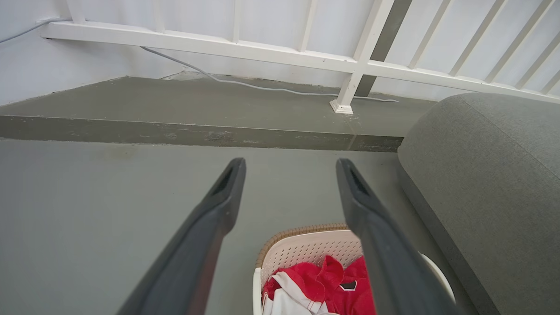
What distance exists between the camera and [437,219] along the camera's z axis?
496mm

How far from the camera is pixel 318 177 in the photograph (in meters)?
0.650

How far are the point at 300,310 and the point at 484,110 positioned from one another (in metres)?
0.511

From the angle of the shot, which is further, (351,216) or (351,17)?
(351,17)

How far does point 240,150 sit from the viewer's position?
0.665m

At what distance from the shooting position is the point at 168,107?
0.641 meters

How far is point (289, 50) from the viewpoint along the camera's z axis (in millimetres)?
642

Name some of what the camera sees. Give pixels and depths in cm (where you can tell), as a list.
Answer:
- white railing [348, 62]: 68.1 cm
- raised dark step [193, 132]: 61.8 cm
- pale cable [266, 88]
- basket [306, 247]: 40.4 cm

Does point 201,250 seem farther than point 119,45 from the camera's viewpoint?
No

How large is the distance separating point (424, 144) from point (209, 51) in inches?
23.12

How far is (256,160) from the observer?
651 millimetres

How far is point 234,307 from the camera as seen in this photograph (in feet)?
1.295

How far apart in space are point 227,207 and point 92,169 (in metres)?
0.615

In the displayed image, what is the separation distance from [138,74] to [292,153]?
1.841 ft

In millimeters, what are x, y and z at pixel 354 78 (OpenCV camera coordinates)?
(240, -253, 723)

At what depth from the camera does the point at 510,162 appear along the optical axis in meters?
0.370

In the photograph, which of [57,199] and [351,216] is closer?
[351,216]

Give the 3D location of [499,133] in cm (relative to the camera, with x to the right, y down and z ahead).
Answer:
(40.2, -4.4, 39.9)
